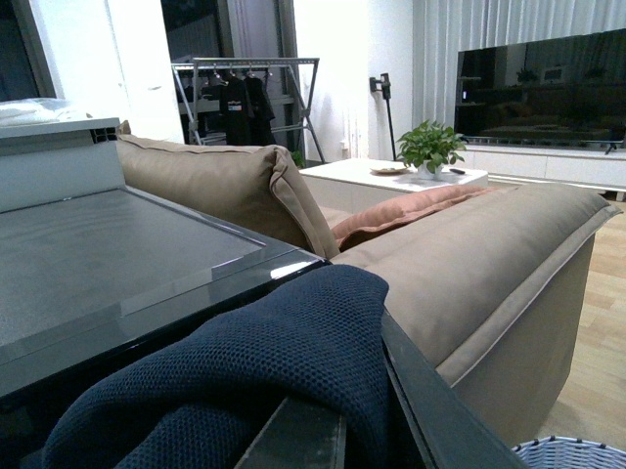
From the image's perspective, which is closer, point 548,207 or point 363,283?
point 363,283

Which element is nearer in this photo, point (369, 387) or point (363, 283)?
point (369, 387)

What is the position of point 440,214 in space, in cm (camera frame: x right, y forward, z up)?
(25.2, 76.9, 5.1)

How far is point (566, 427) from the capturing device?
124.8 centimetres

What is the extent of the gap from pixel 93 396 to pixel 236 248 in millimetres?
270

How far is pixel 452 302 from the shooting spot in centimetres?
52.2

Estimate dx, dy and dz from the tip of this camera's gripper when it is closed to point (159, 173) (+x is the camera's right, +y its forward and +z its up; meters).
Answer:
(-0.347, 0.756, 0.166)

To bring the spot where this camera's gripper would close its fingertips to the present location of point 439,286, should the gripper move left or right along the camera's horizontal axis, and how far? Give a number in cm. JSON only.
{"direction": "right", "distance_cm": 16.2}

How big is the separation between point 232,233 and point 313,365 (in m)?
0.35

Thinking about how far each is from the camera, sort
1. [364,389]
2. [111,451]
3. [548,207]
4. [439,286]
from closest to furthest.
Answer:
[364,389], [111,451], [439,286], [548,207]

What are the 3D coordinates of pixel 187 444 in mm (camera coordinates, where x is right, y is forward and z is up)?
(-22, 67, -35)

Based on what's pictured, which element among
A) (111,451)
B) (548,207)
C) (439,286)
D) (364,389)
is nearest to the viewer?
(364,389)

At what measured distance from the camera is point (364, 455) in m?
0.06

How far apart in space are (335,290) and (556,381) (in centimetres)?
116.9

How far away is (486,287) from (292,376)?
0.58 m

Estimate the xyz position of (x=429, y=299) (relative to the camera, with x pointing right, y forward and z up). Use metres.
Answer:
(0.151, 0.502, -0.076)

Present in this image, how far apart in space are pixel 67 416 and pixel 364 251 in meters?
0.57

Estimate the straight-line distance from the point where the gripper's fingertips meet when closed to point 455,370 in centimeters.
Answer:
43.5

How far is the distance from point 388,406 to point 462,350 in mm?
477

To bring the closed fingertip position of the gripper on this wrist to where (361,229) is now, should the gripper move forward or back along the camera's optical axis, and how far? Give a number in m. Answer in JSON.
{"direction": "forward", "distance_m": 0.767}

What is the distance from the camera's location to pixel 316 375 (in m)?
0.07

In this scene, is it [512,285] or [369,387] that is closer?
[369,387]

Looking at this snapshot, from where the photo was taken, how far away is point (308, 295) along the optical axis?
3.43 inches

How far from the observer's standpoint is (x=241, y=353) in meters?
0.07

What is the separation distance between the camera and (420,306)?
1.591ft

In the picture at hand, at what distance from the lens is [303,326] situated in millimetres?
75

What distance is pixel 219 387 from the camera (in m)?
0.07
